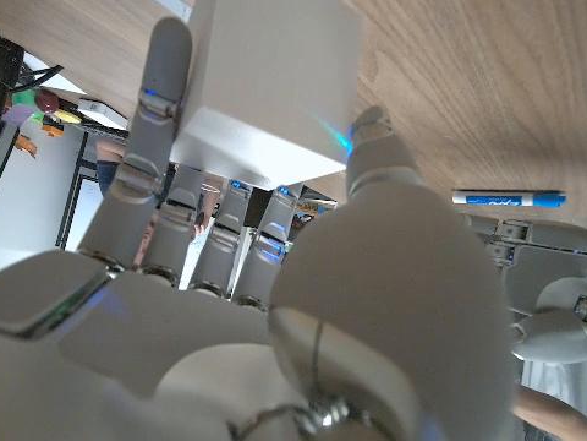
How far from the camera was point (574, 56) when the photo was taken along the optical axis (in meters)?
0.195

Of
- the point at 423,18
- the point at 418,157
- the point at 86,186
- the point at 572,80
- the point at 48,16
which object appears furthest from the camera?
the point at 86,186

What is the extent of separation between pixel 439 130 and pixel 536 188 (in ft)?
0.630

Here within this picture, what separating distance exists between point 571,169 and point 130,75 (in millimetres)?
517

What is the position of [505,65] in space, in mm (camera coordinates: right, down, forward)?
(140, -96, 209)

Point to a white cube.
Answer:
[265, 91]

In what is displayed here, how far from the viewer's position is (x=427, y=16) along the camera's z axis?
181mm

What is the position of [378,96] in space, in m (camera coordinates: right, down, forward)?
(0.077, -0.107, 0.271)

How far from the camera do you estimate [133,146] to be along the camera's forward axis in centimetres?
8.9

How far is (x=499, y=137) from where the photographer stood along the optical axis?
0.302 metres

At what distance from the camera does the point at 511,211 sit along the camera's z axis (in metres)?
0.528

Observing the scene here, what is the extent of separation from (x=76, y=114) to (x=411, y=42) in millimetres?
857

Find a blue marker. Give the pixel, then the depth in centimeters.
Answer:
[508,200], 42.8 centimeters

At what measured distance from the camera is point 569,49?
19.0cm

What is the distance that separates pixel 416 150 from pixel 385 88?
5.29 inches

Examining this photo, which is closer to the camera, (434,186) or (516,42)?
(516,42)

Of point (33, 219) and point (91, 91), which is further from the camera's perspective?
point (33, 219)

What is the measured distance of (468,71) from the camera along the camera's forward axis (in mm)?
220

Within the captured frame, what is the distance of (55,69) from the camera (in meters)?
0.372
